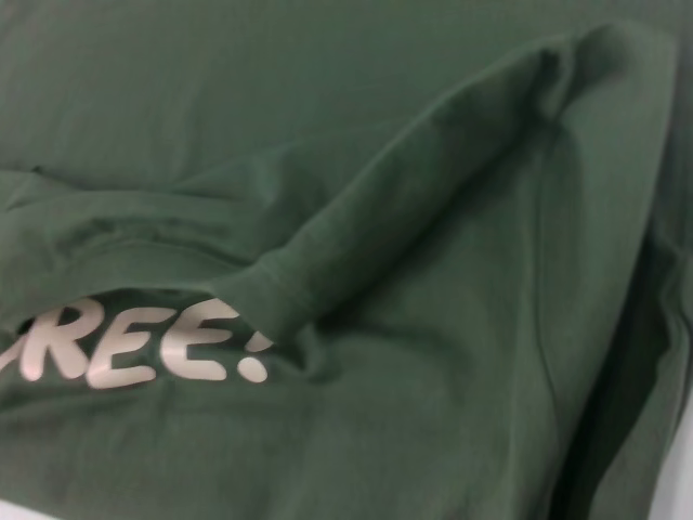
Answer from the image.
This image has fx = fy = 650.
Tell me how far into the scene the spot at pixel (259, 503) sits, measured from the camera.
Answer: The spot at pixel (259, 503) sits about 269 mm away.
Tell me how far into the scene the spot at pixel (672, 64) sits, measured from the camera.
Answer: The spot at pixel (672, 64) sits about 269 mm away.
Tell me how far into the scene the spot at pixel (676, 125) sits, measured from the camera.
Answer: The spot at pixel (676, 125) sits about 266 mm away.
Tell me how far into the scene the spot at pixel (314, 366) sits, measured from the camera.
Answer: The spot at pixel (314, 366) sits about 282 mm away.
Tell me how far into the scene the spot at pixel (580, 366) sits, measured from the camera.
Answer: The spot at pixel (580, 366) sits about 241 mm away.
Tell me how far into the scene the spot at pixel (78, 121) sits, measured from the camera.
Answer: The spot at pixel (78, 121) sits about 439 mm away.
